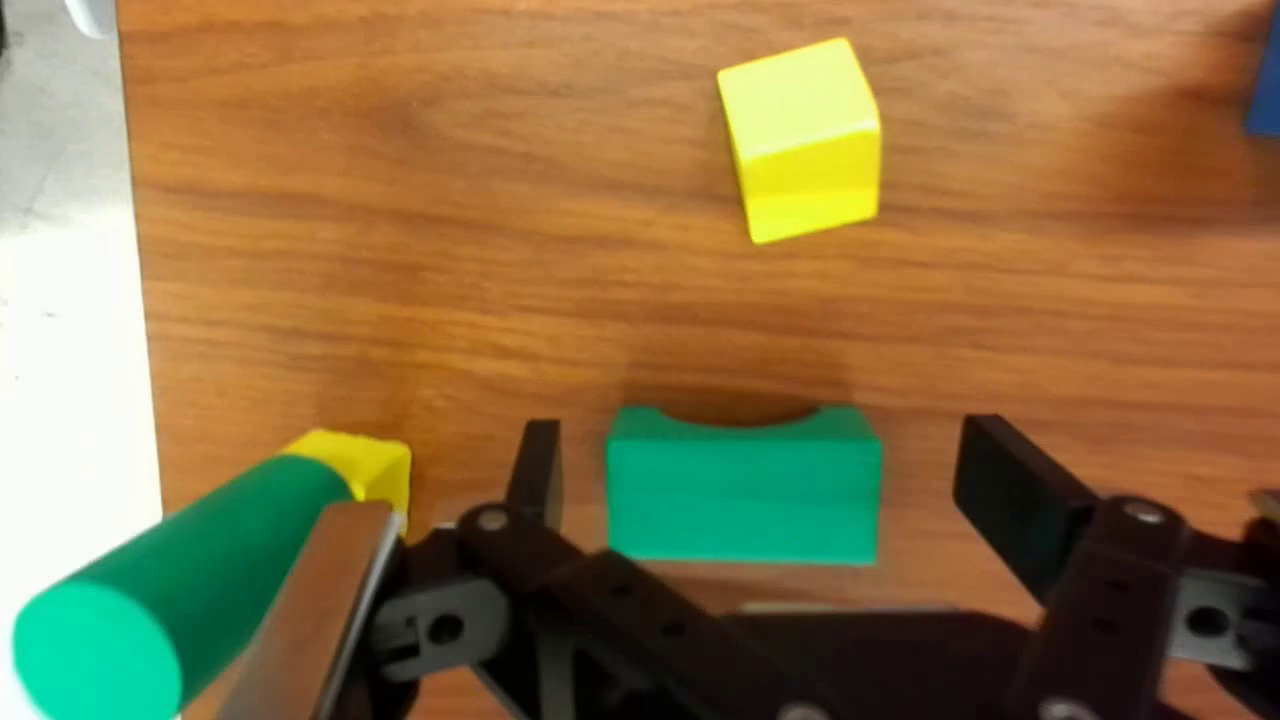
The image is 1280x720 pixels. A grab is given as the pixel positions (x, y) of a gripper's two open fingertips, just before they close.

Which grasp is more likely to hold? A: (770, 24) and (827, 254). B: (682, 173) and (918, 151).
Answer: B

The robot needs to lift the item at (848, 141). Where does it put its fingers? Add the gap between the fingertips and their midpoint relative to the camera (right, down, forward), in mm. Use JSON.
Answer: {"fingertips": [[686, 172], [918, 113]], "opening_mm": 52, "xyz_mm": [35, -50, 166]}

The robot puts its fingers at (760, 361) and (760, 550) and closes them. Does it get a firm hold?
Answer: Yes

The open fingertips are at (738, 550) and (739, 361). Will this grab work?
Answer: Yes

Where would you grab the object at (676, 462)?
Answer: [[747, 581], [753, 326]]

